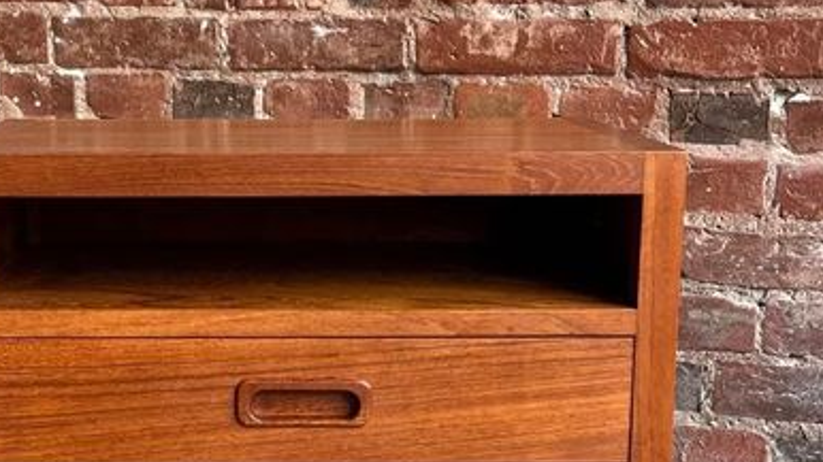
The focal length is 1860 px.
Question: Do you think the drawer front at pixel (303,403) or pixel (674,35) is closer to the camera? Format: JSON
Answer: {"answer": "drawer front at pixel (303,403)"}

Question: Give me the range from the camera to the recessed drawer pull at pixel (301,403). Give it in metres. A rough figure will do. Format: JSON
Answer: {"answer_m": 1.18}

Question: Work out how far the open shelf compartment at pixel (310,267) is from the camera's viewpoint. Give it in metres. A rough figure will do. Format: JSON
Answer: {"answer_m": 1.30}

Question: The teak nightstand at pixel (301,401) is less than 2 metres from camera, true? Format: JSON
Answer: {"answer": true}

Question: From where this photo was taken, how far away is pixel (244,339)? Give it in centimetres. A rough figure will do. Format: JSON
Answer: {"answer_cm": 116}

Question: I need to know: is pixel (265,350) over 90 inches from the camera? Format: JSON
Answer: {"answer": false}

